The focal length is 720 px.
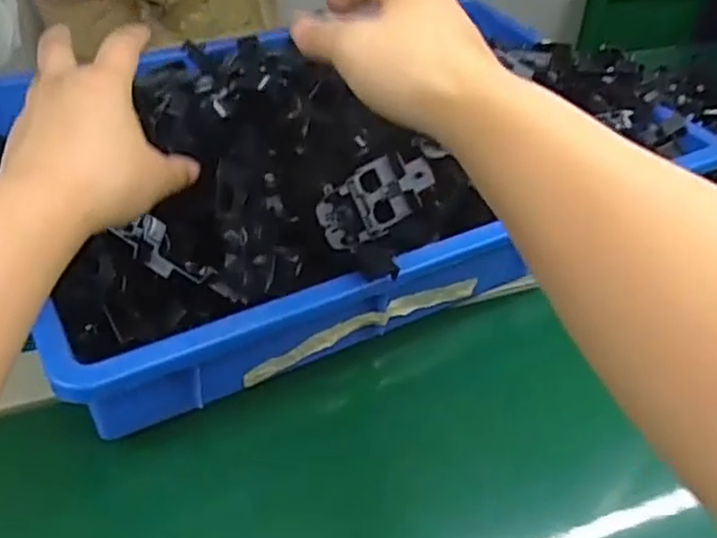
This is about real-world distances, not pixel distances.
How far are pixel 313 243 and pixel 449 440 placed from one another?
0.256m

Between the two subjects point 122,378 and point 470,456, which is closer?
point 122,378

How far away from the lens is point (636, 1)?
64.34 inches

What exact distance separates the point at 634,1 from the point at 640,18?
46 millimetres

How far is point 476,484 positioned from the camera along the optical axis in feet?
2.127

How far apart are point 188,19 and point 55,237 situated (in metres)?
1.054

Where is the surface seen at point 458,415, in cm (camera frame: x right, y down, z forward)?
(8.6, 12.6, 62.2)

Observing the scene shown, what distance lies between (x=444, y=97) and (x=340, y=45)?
0.061 m

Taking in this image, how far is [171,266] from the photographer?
0.448 metres

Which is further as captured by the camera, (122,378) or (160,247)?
(160,247)

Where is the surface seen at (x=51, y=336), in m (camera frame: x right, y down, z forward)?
(-0.170, 0.037, 0.401)

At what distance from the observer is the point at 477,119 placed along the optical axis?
29.1 centimetres

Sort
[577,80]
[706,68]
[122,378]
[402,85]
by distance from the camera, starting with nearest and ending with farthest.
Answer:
[402,85]
[122,378]
[577,80]
[706,68]

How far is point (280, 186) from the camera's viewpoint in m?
0.471

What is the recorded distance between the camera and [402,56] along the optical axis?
309 millimetres

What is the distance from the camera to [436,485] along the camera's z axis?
652mm

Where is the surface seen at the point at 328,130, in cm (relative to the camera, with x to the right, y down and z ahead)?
(-2.1, -9.7, 50.5)

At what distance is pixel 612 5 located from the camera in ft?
5.392

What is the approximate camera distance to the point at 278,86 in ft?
1.413

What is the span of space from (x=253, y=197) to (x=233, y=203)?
20mm

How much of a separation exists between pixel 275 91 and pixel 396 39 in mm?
135

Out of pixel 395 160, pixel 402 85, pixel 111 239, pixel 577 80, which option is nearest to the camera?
pixel 402 85

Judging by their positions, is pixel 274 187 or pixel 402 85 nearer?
pixel 402 85
